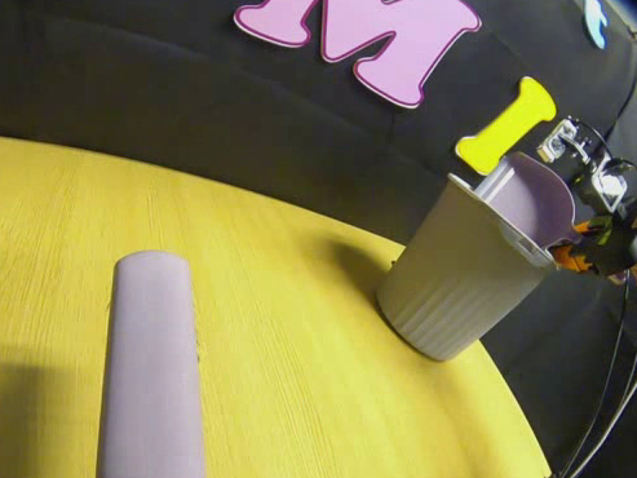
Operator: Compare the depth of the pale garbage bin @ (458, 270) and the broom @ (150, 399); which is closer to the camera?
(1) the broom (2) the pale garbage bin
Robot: 1
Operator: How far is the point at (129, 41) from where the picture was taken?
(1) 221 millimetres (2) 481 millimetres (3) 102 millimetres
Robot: 2
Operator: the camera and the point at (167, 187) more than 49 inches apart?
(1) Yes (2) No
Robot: 2
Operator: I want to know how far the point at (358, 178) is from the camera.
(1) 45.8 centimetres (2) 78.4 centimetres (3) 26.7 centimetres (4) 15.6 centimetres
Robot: 2
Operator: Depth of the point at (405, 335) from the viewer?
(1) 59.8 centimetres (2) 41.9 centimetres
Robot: 1
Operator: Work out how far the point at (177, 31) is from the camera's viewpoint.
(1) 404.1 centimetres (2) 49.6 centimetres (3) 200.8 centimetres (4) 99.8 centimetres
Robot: 2
